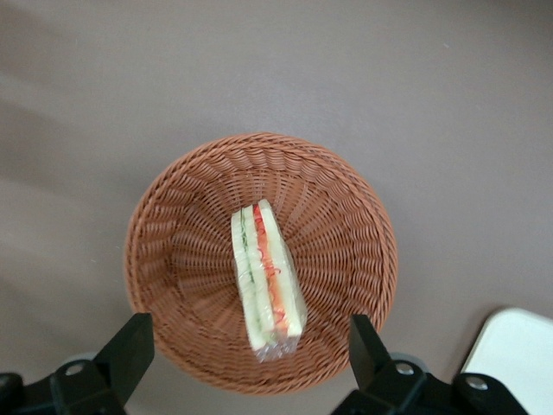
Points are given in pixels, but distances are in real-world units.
The estimated distance from the spot at pixel (x=172, y=51) to the spot at pixel (x=152, y=285) is 0.265 m.
The distance between the lens and the spot at pixel (x=172, y=51) is 0.373 m.
The picture puts the spot at pixel (x=502, y=74) at a depth of 0.378 m.
The distance of the spot at pixel (x=319, y=212) from the spot at pixel (x=269, y=187) is about 0.065 m.
The distance of the spot at pixel (x=48, y=153) from the spot at pixel (x=502, y=74) is about 0.531 m.
